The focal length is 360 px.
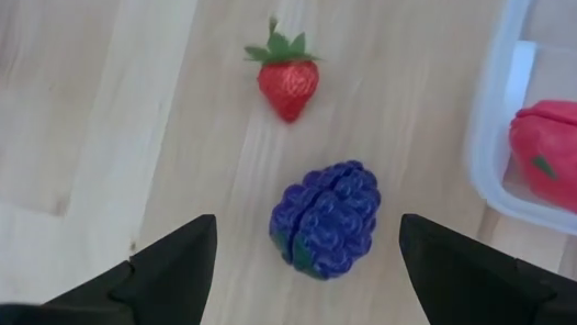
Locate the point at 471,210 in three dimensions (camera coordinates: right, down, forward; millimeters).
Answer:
(102, 27, 199)

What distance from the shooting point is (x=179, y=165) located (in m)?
0.20

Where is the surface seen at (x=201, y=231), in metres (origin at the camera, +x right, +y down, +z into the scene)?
(-0.023, 0.018, 0.091)

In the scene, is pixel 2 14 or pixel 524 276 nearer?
pixel 524 276

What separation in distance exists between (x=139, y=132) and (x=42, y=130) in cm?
6.1

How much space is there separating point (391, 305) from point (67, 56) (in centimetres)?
23.9

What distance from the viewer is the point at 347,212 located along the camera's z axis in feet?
0.54

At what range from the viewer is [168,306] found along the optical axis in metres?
0.07

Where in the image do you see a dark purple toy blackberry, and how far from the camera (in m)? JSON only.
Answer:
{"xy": [326, 220], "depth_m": 0.160}

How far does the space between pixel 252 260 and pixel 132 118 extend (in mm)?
110

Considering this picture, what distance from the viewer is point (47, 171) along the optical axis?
207mm

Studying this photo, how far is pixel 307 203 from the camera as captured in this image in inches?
6.47

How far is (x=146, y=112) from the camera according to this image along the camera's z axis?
208 mm

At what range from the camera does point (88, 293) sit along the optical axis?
59 millimetres

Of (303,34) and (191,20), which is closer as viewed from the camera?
(303,34)

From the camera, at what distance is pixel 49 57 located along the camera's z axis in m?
0.21

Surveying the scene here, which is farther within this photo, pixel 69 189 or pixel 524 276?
pixel 69 189

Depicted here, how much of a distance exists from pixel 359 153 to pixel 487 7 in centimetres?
11.1

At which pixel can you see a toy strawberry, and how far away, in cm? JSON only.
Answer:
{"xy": [287, 80], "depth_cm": 17.8}
